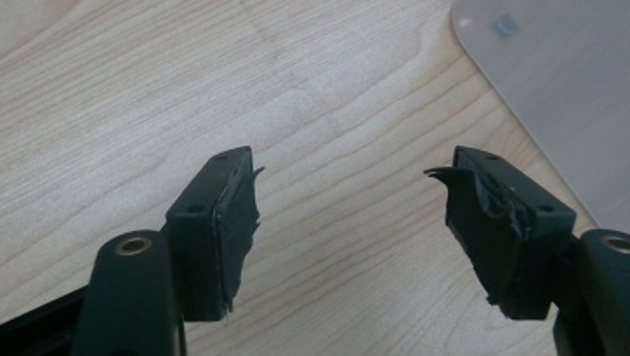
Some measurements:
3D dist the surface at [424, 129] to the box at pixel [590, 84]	3.4 inches.
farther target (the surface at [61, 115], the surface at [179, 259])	The surface at [61, 115].
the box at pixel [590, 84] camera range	7.0 inches.
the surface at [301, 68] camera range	6.9 inches.
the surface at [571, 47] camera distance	7.1 inches.
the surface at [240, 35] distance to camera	7.0 inches.
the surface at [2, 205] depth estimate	6.1 inches.
